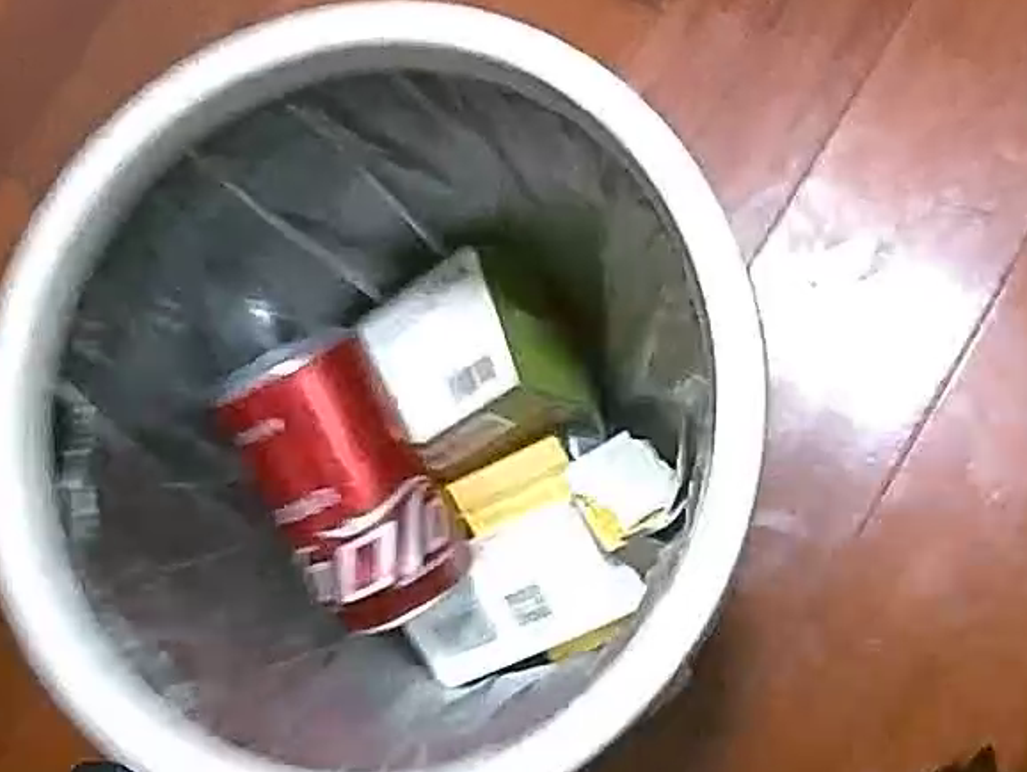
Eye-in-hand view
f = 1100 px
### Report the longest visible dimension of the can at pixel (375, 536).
about 11 centimeters

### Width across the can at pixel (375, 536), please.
about 6 centimeters

